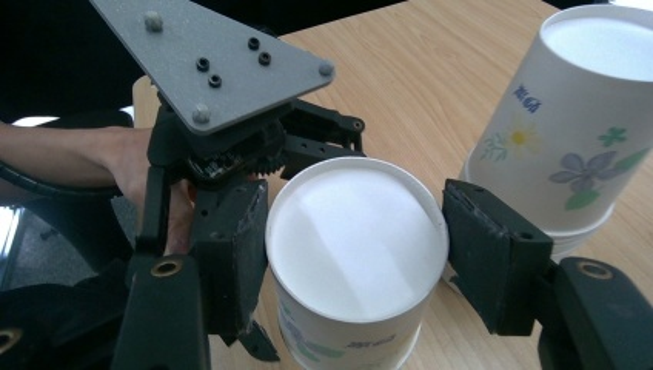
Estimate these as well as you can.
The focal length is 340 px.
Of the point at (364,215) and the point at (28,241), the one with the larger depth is the point at (28,241).
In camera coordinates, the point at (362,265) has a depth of 3.4 inches.
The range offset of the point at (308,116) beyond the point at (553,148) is 2.6 inches.
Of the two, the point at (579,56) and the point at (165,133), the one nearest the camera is the point at (579,56).
